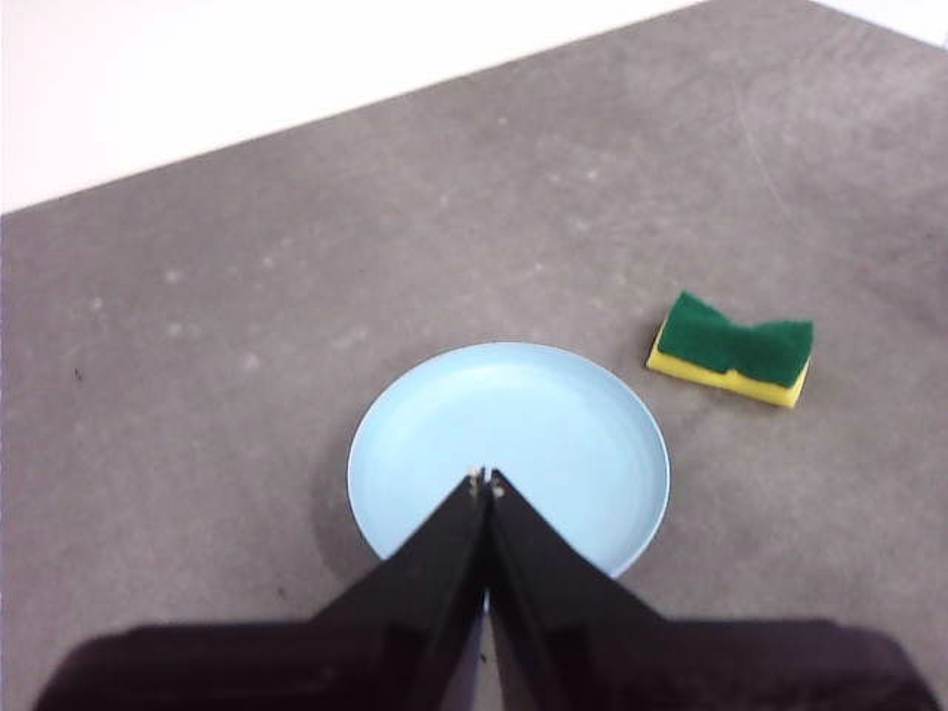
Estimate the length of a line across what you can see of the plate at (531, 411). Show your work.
Physical size ≈ 20.3 cm
Edge pixels: (353, 442), (669, 467)
Size in pixels = sqrt((669 - 353)^2 + (467 - 442)^2) = 317 px
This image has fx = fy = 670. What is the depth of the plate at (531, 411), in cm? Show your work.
Depth = focal length * physical size / size in pixels = 670 * 20.3 / 317 = 42.9 cm
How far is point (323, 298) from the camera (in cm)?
57.7
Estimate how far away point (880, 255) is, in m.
0.592
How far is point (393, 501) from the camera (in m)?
0.429
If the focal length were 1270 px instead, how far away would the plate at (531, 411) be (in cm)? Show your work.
Depth = focal length * physical size / size in pixels = 1270 * 20.3 / 317 = 81.3 cm
